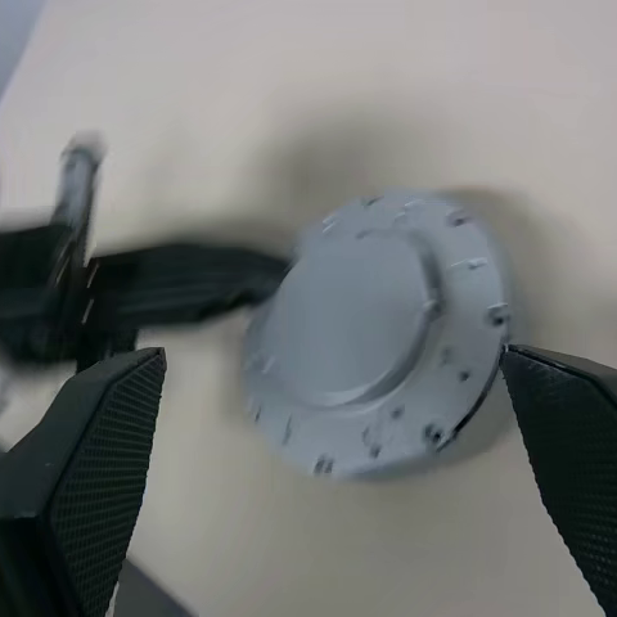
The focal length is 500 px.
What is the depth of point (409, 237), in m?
0.158
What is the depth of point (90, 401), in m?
0.071
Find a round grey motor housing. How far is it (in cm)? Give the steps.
Location: (382, 330)
Opposite edges: (304, 469), (456, 204)
Apparent size = sqrt((456 - 304)^2 + (469 - 204)^2) = 305 px
True size: about 9.6 cm
Depth = focal length * true size / apparent size = 500 * 9.6 / 305 = 15.7 cm
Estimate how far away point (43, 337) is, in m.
0.165
